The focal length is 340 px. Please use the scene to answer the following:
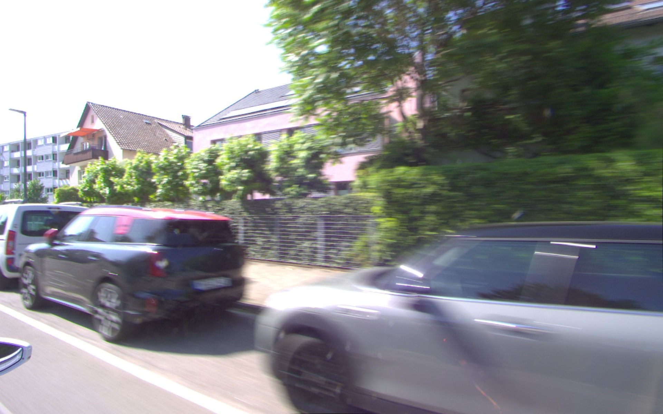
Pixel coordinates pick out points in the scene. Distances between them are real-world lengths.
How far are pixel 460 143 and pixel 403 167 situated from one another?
9.69 feet

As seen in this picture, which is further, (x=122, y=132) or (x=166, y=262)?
(x=122, y=132)

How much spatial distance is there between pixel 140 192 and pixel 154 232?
11.2 m

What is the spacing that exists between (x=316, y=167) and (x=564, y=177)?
585 centimetres

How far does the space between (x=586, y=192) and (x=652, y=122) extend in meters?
2.73

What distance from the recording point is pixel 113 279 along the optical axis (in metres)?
4.54

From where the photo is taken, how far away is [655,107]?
6.50m

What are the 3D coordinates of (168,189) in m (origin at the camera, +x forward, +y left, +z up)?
(12.62, 6.07, 0.84)

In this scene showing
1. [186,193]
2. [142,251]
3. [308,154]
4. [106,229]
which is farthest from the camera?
[186,193]

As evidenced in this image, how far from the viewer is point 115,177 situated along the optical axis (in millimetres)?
15559

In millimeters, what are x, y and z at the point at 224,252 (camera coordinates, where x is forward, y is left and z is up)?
(4642, 1475, -510)

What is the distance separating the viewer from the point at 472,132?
10420 mm

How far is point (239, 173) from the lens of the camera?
9782 mm

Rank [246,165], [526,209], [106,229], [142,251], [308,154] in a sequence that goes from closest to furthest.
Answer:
[142,251] < [106,229] < [526,209] < [308,154] < [246,165]

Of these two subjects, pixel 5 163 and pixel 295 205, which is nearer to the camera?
pixel 295 205

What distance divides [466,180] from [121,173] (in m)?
15.3

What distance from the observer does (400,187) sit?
7.26 meters

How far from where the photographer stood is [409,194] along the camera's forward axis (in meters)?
7.16

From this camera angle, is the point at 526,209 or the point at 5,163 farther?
the point at 5,163

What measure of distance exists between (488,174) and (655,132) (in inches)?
103

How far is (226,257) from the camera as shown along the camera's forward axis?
4556 millimetres

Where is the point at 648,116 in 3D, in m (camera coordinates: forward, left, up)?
(6.73, -6.29, 1.84)

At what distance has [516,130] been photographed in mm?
9691
